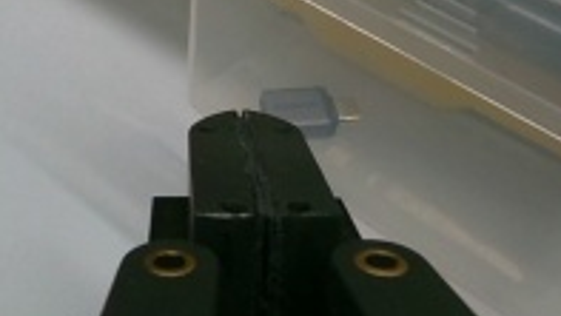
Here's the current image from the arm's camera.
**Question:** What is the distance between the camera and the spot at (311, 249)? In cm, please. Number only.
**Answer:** 7.7

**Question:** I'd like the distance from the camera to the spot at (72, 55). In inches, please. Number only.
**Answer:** 8.2

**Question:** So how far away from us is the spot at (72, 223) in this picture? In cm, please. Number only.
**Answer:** 17.1

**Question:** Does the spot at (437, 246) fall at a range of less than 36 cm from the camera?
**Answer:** Yes

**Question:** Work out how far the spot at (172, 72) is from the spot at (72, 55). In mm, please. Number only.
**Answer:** 36

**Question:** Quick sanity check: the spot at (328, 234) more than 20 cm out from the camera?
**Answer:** No

